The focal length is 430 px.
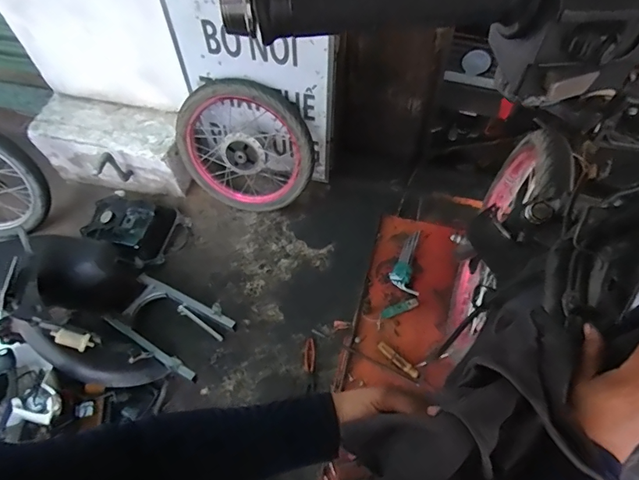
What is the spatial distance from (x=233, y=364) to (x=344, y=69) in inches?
45.16

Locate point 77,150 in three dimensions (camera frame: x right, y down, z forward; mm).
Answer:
(-960, -357, 1700)

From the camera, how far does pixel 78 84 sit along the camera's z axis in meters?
1.929

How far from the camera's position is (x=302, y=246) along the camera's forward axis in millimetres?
1752

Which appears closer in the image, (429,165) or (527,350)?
(527,350)

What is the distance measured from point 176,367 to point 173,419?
1.002m

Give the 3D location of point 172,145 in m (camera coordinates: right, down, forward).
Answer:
(-0.567, -0.363, 1.653)

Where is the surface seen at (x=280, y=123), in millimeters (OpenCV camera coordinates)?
(-142, -428, 1572)

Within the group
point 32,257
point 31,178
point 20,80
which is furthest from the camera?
point 20,80

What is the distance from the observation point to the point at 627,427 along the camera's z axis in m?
0.348

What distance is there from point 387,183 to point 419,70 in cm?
48.3

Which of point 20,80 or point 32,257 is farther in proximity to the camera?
point 20,80

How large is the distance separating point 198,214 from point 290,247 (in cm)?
44.3

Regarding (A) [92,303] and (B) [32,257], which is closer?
(B) [32,257]

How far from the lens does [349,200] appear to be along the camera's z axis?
1.861 metres

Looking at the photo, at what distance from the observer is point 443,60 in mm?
1547

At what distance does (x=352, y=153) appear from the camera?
2002 mm

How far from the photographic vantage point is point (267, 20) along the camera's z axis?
177 mm

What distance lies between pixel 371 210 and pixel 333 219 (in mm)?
170

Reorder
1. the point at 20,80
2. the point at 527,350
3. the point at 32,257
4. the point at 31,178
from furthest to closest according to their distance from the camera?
the point at 20,80 > the point at 31,178 > the point at 32,257 > the point at 527,350

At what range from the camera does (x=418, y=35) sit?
1.482 meters

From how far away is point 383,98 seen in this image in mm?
1709

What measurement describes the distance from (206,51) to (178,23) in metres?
0.115
